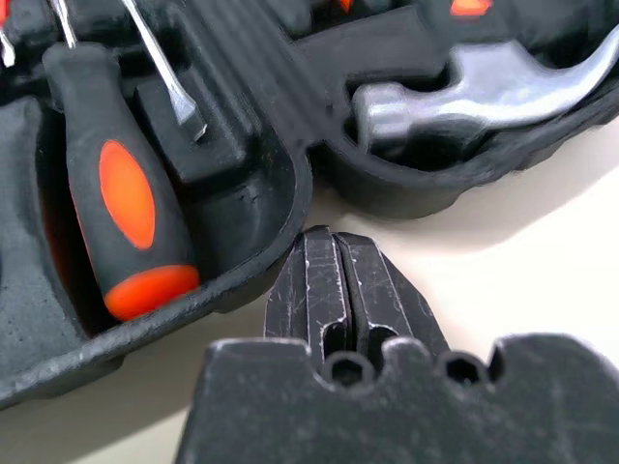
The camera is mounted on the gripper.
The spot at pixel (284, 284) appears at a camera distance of 7.3 cm.
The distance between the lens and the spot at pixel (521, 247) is 11.4 cm.
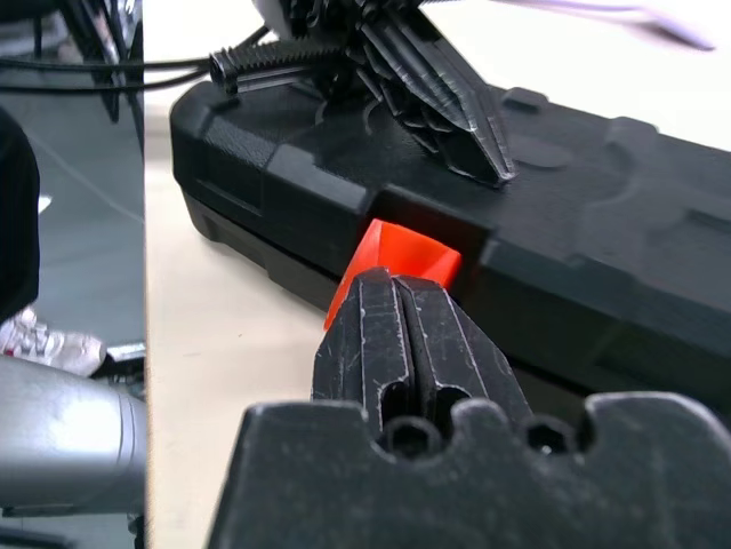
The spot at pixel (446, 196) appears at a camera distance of 14.0 cm.
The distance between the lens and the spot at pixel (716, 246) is 13.8 cm.
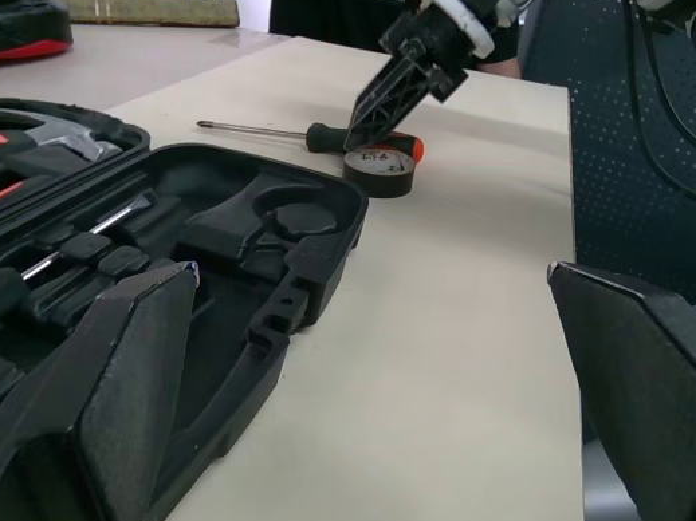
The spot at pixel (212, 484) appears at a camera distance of 17.1 cm.
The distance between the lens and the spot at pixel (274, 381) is 19.9 cm.
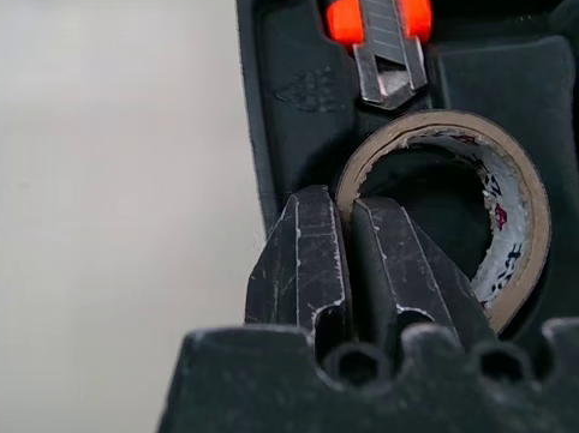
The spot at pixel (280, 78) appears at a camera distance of 12.2 cm.
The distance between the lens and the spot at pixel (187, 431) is 5.0 cm.
